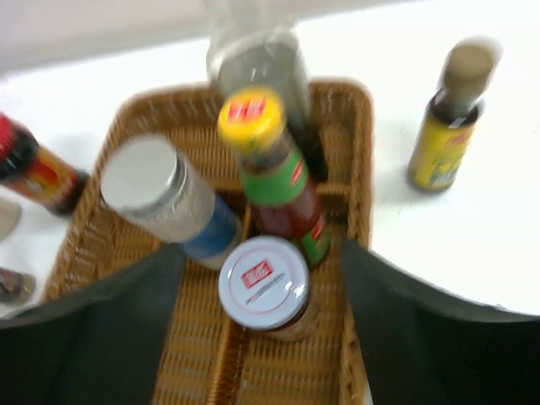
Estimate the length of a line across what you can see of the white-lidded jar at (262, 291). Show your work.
Real span ≈ 6.1 cm
Edges: (221, 303), (309, 279)
Span in pixels = √((309 − 221)² + (303 − 279)²) = 91 px
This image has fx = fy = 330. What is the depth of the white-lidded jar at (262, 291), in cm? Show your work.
Distance = focal length × real span ÷ span in pixels = 330 × 6.1 ÷ 91 = 22.1 cm
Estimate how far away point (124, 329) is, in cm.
9.1
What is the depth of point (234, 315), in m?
0.218
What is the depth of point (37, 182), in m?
0.353
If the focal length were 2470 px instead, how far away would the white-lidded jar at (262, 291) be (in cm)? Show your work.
Distance = focal length × real span ÷ span in pixels = 2470 × 6.1 ÷ 91 = 165.6 cm
